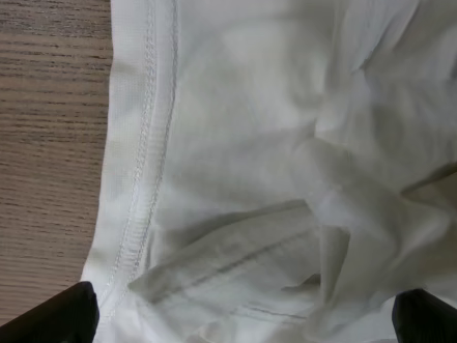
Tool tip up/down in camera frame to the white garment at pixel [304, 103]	up
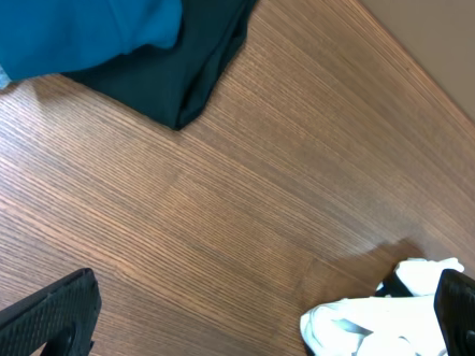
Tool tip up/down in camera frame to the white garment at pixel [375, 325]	down
